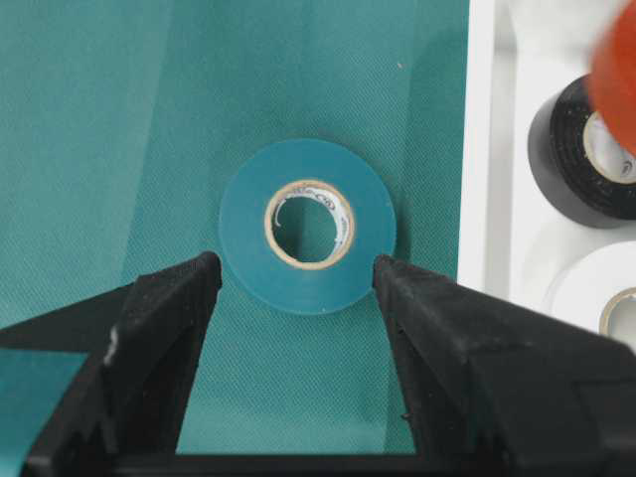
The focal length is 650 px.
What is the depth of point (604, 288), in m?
0.265
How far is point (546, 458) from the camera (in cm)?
7.9
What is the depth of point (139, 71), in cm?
27.3
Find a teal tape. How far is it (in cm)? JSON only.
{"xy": [305, 163], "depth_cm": 26.1}
